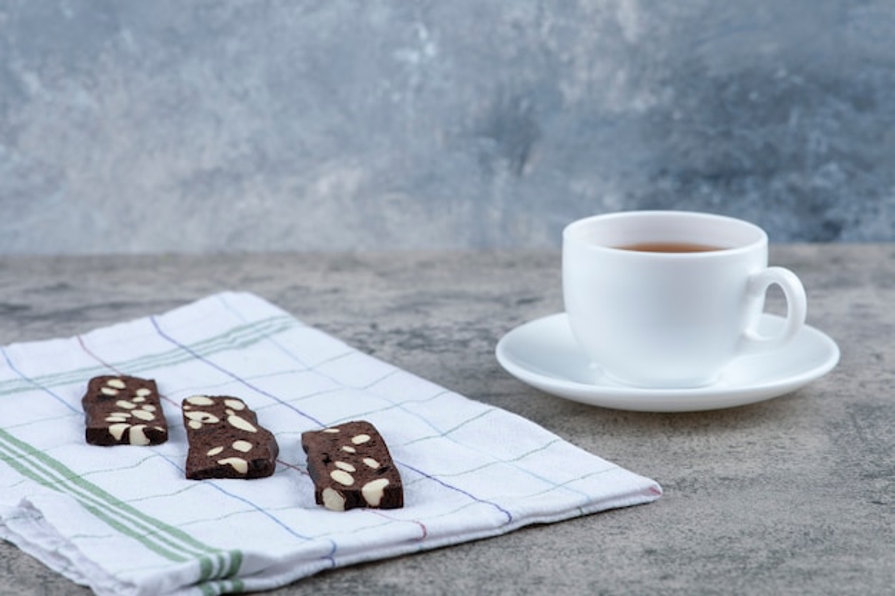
So how long's the white saucer? Tell me briefly. About 14.5 centimetres, I think.
So how long's the ceramic cup rim? Tell me briefly. About 9.2 centimetres, I think.
So how long's the cup handle? Tell me briefly. About 3.7 centimetres, I think.
So how far away from us is the cup handle in this picture? Tell me briefly. About 85.4 centimetres.
